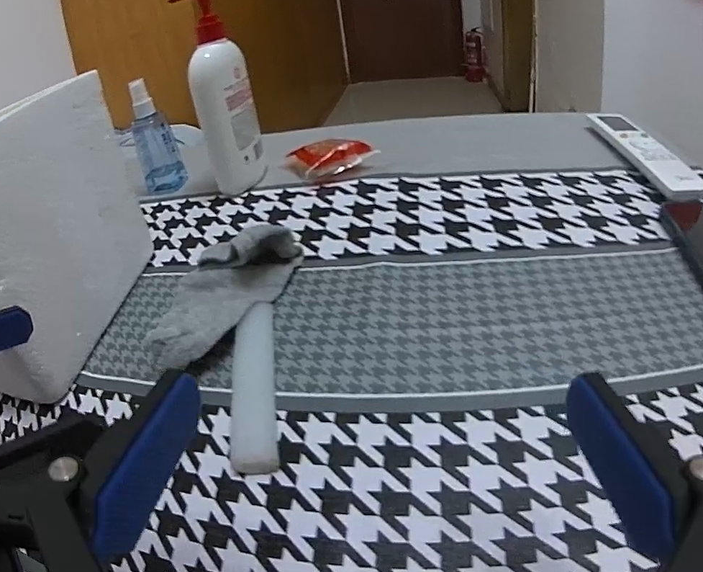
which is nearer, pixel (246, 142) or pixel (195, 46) Pixel (246, 142).
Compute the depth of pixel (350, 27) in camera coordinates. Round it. 3.3 metres.
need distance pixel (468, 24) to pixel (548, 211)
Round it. 3.7 metres.
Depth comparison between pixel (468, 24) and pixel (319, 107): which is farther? Pixel (468, 24).
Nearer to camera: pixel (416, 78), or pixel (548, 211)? Pixel (548, 211).
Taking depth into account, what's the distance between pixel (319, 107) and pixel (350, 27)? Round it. 1.2 metres.
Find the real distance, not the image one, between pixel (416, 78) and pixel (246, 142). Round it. 3.6 metres.
